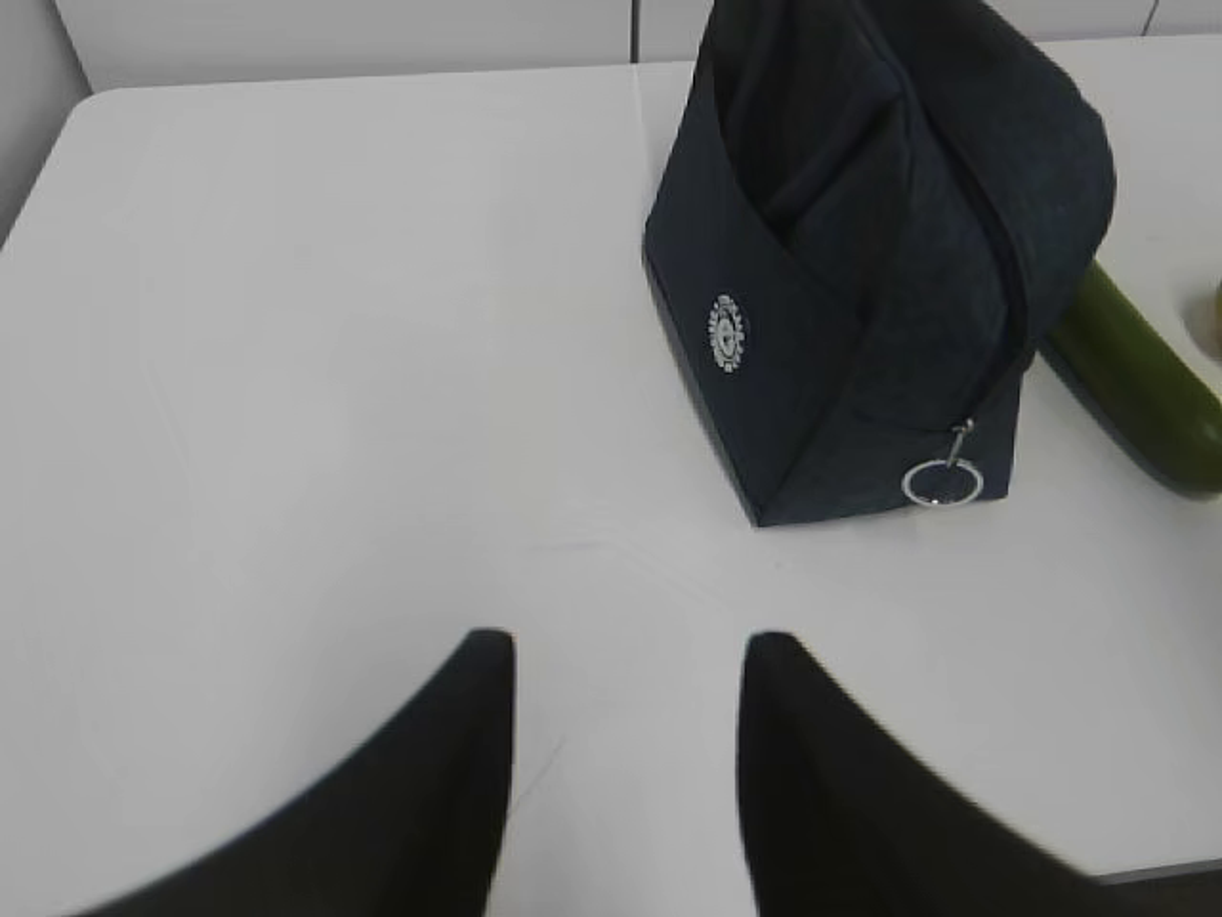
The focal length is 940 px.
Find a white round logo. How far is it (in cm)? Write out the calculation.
Pixel: (728, 333)
Edge pixels: (727, 295), (727, 371)
Size in pixels = 371 - 295 = 76 px
True size ≈ 3.1 cm
Depth = focal length × true size / size in pixels = 940 × 3.1 / 76 = 38.3 cm
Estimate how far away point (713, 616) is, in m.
0.352
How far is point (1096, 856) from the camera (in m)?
0.302
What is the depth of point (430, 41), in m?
0.597
